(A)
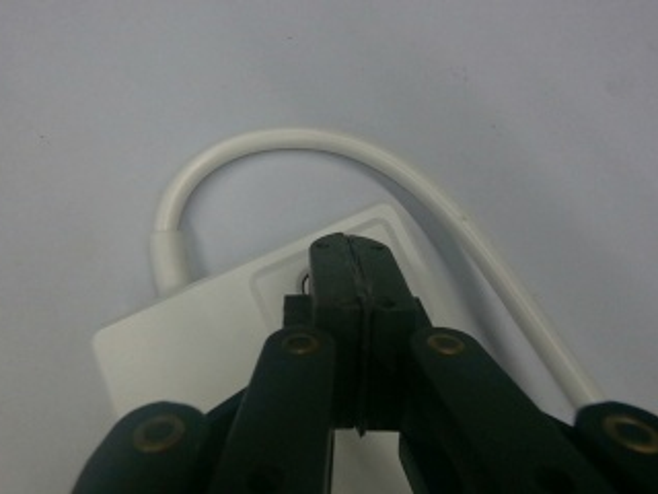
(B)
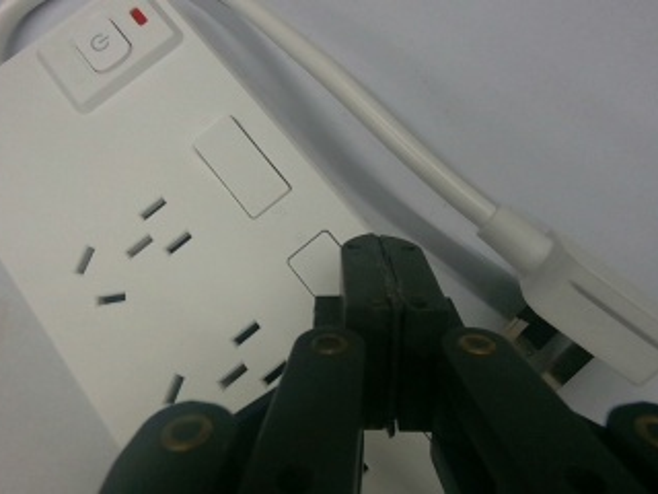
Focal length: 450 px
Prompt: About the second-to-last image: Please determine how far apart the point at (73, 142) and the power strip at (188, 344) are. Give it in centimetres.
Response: 8.2 centimetres

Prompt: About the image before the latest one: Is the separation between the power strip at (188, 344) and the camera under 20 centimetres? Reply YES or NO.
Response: YES

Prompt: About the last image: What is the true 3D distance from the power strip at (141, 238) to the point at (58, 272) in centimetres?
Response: 2.5 centimetres

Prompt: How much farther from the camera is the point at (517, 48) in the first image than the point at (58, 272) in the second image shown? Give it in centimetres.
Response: 2.8 centimetres

